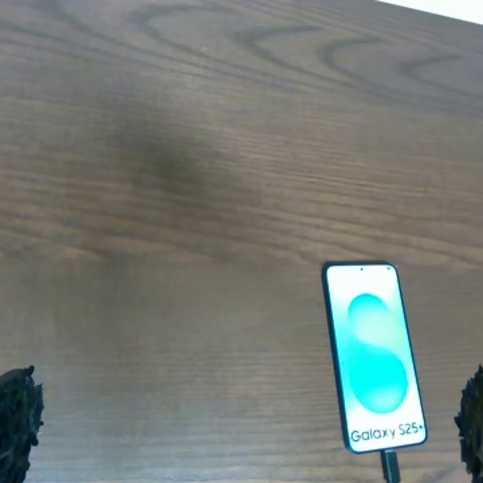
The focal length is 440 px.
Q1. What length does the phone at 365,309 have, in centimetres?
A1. About 15.9 centimeters

